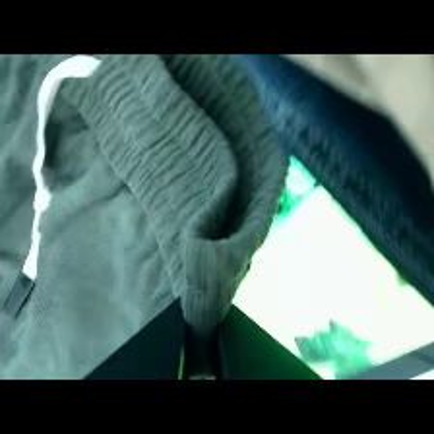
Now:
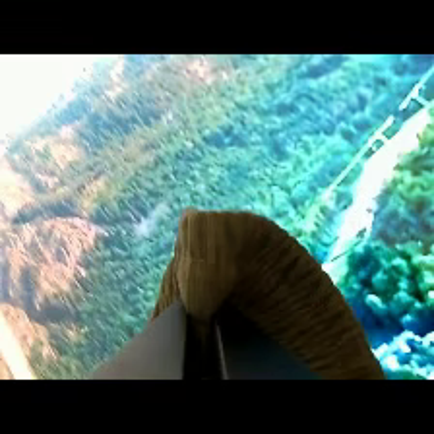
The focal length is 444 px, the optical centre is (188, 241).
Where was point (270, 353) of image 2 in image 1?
on the gripper
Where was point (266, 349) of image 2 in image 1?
on the gripper
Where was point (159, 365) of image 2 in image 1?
on the gripper
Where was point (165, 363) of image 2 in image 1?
on the gripper
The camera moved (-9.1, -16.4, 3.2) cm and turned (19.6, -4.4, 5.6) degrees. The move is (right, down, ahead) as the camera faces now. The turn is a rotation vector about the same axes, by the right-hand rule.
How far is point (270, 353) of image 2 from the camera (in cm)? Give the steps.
Match in image 1: it moves with the camera, so can't triangulate
Estimated depth: about 11.4 cm
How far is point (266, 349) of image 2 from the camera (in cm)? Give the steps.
Match in image 1: it moves with the camera, so can't triangulate
Estimated depth: about 11.7 cm
